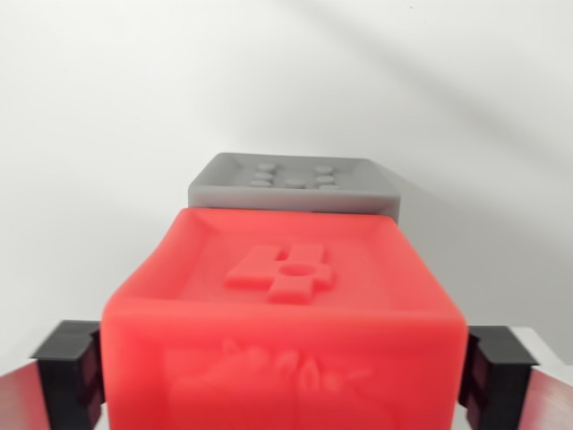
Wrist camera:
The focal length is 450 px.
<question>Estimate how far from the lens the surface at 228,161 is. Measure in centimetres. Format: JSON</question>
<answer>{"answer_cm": 14.7}</answer>
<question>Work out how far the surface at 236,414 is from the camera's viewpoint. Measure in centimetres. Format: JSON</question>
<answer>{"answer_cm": 7.3}</answer>
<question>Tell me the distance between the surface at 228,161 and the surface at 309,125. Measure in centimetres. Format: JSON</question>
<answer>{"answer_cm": 3.1}</answer>
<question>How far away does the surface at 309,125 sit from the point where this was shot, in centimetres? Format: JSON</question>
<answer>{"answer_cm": 15.6}</answer>
